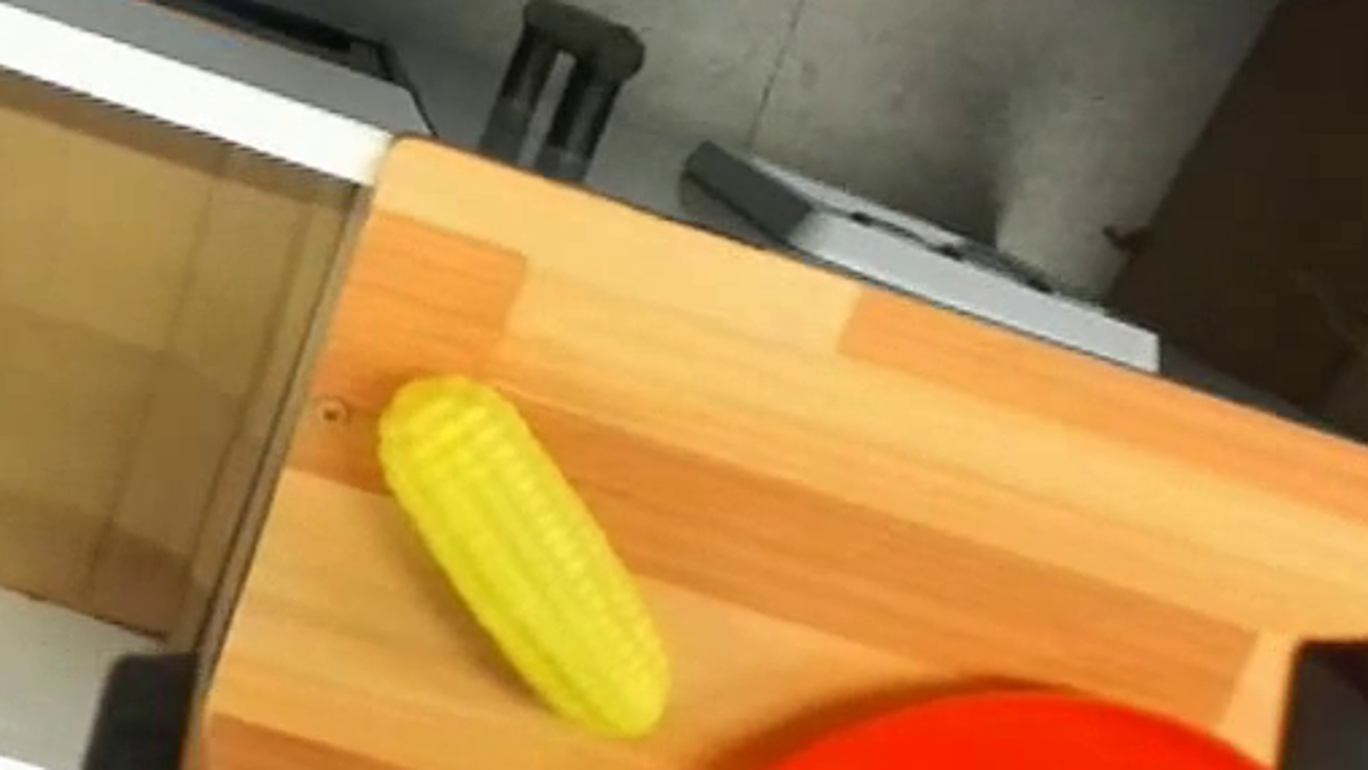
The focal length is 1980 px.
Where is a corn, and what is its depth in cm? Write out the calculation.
Location: (526, 558)
Edge pixels: (461, 606), (590, 513)
Size in pixels = √((590 - 461)² + (606 - 513)²) = 159 px
Actual size ≈ 3.4 cm
Distance from the camera = focal length · actual size / size in pixels = 1980 · 3.4 / 159 = 42.3 cm
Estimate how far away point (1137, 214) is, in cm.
101.9
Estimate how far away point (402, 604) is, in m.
0.444
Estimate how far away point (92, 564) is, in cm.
54.9
